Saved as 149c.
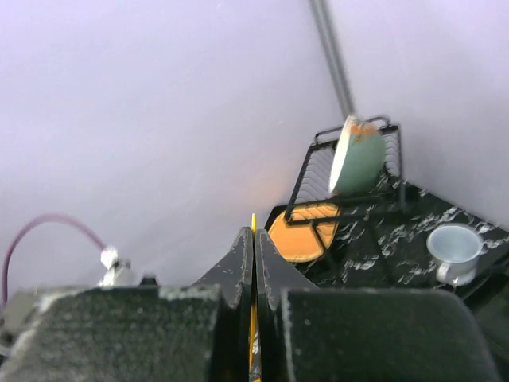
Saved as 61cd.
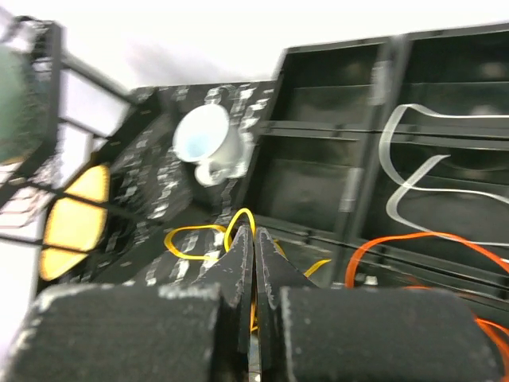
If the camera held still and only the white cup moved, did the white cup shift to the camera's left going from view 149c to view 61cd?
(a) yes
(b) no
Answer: (a) yes
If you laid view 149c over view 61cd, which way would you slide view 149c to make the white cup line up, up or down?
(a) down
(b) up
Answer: (b) up
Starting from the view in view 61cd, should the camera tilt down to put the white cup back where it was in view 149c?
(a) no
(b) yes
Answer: (a) no
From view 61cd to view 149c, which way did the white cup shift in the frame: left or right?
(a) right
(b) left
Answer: (a) right
